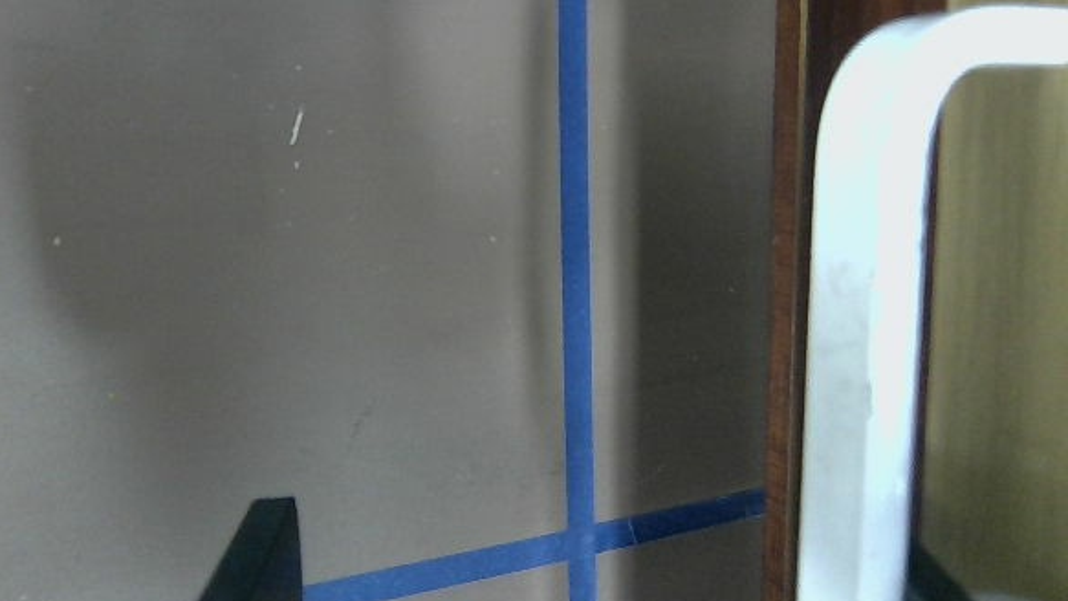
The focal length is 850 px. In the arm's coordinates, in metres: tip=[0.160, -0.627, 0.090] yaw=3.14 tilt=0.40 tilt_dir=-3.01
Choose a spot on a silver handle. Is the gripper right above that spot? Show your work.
Silver handle: at (865, 312)
Going straight down, the gripper lands at: (403, 385)
Offset right in the picture ≈ 0.034 m
Offset up in the picture ≈ 0.042 m
Picture right, in the arm's axes = (cos(yaw), sin(yaw)) = (cos(3.14), sin(3.14)) = (-1.000, 0.002)
Picture up, in the arm's axes = (-sin(yaw), cos(yaw)) = (-0.002, -1.000)
Move = offset right · picture right + offset up · picture up = 0.034 · (-1.000, 0.002) + 0.042 · (-0.002, -1.000) = (-0.034, -0.042) m
Goal = tip + move = (0.160, -0.627) + (-0.034, -0.042) = (0.126, -0.669) m
Distance to move = √((-0.034)² + (-0.042)²) = 0.054 m
Lined up (within 0.02 m)? 0.054 ≥ 0.02, so no
